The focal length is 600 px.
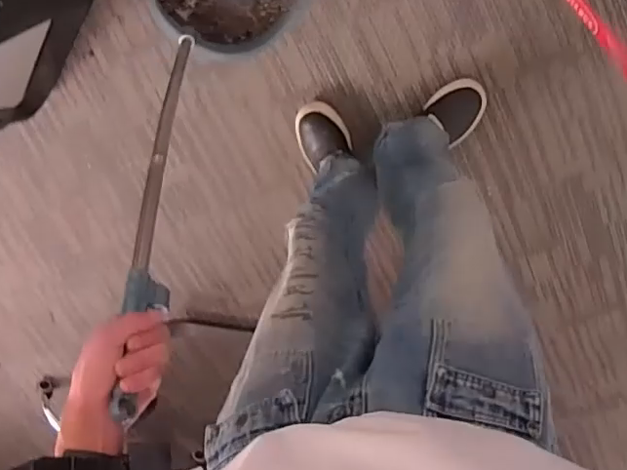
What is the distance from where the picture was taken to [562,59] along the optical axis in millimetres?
1088

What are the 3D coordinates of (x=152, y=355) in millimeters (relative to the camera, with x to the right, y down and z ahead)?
(-129, 99, 466)

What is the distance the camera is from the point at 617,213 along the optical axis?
4.017ft

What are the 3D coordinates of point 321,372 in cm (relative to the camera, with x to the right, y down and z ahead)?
(0.6, 13.3, 56.9)

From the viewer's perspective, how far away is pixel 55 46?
1234 mm

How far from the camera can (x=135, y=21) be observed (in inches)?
47.25

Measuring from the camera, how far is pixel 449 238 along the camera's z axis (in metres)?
0.70

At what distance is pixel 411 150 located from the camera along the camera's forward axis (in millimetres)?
1021

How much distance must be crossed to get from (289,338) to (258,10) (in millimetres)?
550

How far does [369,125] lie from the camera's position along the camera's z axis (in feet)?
3.94

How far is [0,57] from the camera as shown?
109.4 centimetres

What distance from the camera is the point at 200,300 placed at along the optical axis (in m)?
1.53

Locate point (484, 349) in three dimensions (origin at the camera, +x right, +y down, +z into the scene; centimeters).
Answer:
(15.9, 11.1, 54.6)
